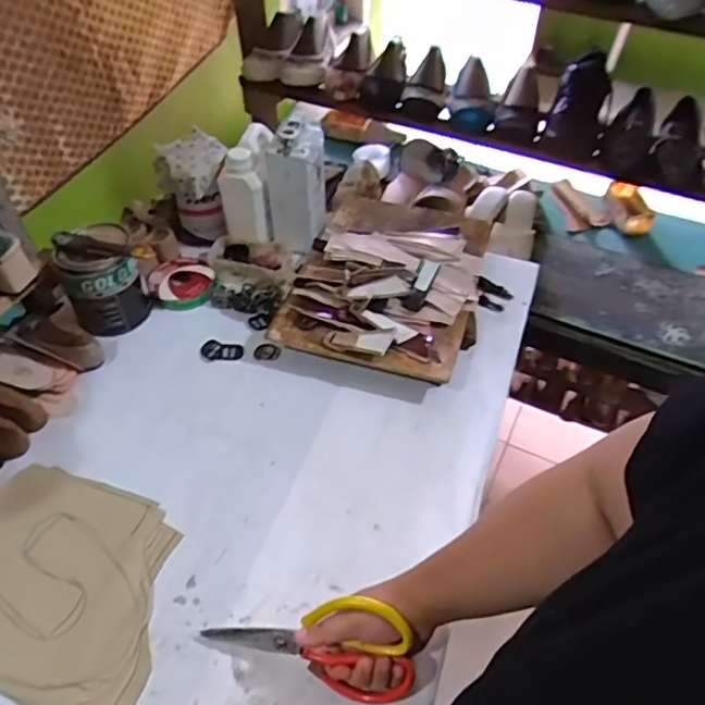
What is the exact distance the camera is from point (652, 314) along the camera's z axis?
114.7 centimetres

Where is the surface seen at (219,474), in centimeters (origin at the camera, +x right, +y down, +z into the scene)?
(-16.5, 15.2, 76.1)

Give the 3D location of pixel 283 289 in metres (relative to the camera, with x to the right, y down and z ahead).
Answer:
(-0.107, -0.097, 0.950)

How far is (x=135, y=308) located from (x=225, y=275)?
14.8 cm

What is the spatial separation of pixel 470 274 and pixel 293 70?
0.58 meters

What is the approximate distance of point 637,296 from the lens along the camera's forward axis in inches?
46.44

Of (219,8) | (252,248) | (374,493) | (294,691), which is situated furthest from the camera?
(219,8)

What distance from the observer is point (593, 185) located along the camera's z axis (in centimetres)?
143.4

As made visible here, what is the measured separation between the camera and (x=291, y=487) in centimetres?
74.7

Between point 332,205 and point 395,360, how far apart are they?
0.51 m

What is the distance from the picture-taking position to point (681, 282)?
1.22 meters

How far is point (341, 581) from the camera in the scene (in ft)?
2.20

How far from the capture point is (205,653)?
0.62 meters

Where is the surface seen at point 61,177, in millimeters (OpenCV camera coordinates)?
(-607, -364, 1280)

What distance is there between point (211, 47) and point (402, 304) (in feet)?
3.78

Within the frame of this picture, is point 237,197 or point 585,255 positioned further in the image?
point 585,255

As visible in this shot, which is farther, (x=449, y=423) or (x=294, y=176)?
(x=294, y=176)

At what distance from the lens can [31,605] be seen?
64.4cm

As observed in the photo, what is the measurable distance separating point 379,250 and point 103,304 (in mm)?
399

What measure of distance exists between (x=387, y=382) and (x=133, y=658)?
43.9cm

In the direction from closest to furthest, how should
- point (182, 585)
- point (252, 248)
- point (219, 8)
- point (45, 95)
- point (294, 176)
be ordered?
point (182, 585) < point (294, 176) < point (252, 248) < point (45, 95) < point (219, 8)

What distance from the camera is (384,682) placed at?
562mm

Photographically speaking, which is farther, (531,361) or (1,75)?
(531,361)
